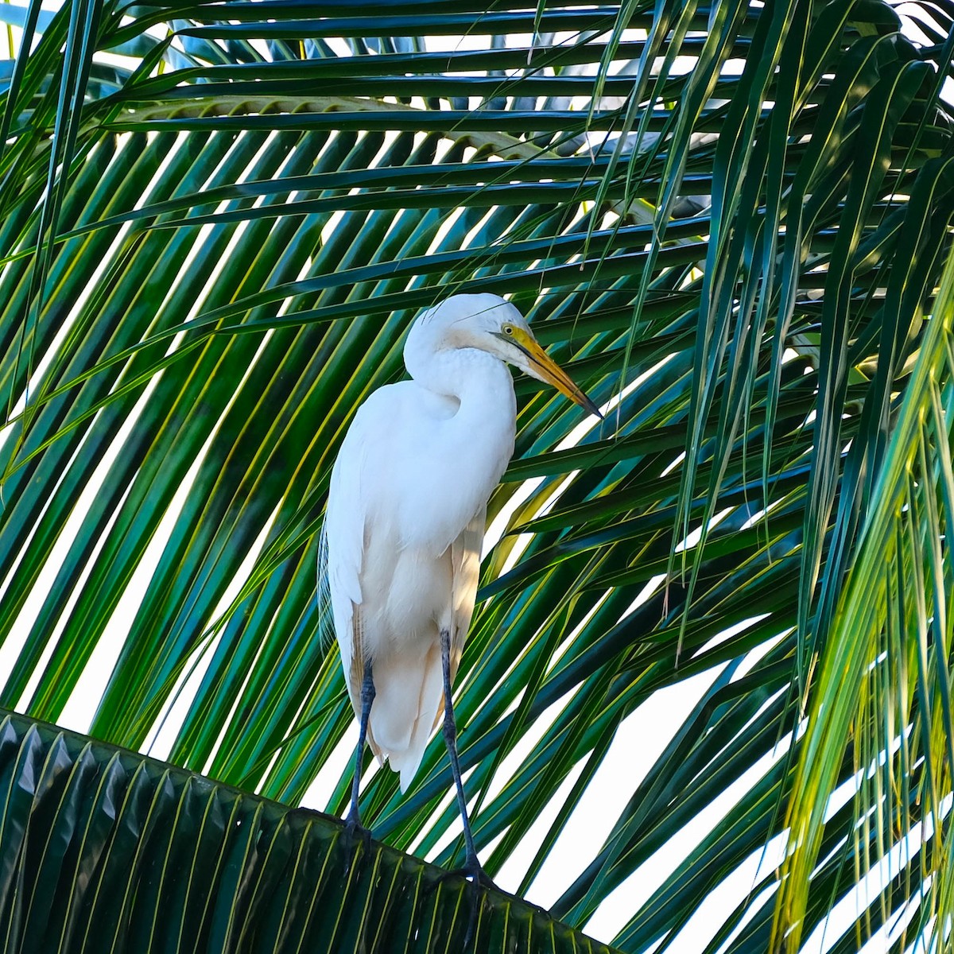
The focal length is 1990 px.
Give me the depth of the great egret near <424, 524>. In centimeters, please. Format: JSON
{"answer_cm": 180.9}
